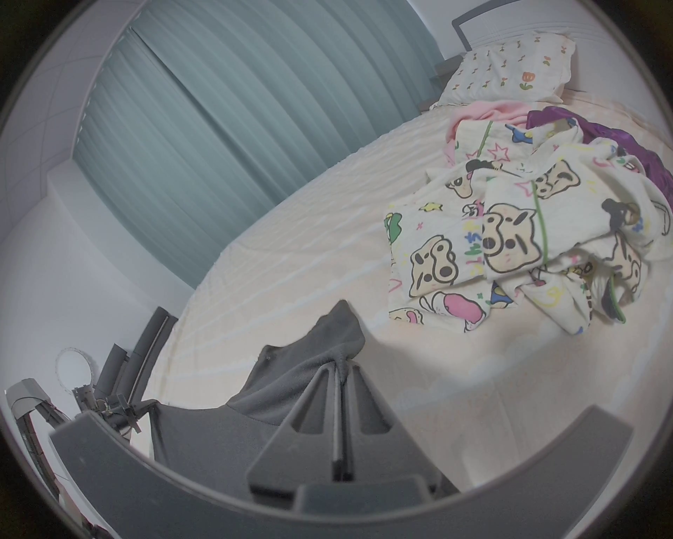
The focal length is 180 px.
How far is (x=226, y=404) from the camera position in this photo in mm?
192

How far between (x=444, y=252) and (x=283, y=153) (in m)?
1.357

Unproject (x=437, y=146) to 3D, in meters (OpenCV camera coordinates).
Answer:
(0.244, -0.298, 0.353)

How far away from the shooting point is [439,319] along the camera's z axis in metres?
0.130

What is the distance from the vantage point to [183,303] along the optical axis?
1.840 m

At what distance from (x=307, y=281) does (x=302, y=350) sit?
12.4cm

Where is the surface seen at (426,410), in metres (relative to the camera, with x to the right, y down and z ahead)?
(0.062, 0.096, 0.098)

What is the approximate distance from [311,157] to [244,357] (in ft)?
4.214

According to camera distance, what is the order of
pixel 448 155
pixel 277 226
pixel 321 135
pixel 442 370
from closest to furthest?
1. pixel 442 370
2. pixel 448 155
3. pixel 277 226
4. pixel 321 135

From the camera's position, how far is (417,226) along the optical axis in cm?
15.1

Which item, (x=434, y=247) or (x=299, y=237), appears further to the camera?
(x=299, y=237)

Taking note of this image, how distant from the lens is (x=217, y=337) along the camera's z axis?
1.166 feet

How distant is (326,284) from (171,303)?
2.481 meters

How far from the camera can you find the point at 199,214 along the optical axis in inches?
54.25

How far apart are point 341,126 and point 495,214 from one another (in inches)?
51.11

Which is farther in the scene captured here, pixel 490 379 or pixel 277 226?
pixel 277 226

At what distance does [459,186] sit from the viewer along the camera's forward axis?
15.2 centimetres

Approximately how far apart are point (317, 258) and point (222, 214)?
1.518 m

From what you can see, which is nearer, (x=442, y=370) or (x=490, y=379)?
(x=490, y=379)

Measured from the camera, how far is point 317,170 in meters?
1.202

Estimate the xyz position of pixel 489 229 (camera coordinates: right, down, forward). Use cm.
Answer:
(9.7, -2.5, 9.3)

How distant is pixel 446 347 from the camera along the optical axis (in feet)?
0.388

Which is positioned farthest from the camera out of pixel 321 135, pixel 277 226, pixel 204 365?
pixel 321 135
